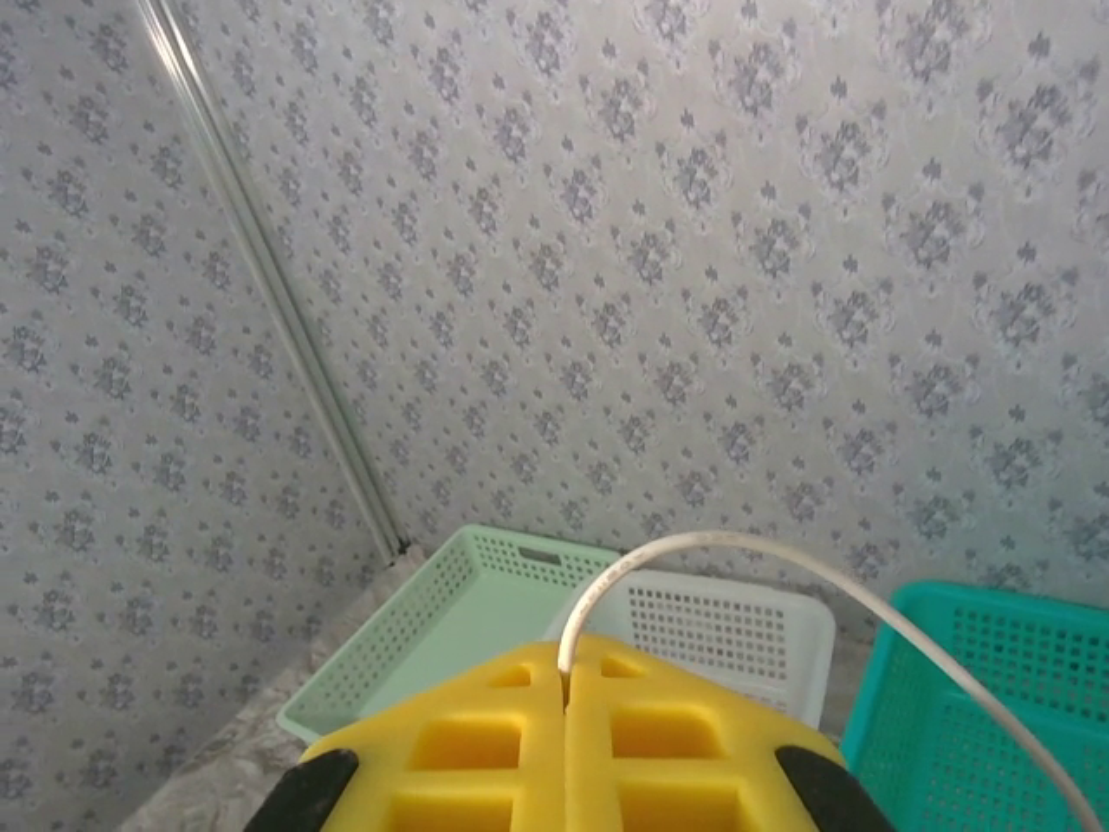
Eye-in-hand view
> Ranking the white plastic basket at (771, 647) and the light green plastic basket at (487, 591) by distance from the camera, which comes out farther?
the light green plastic basket
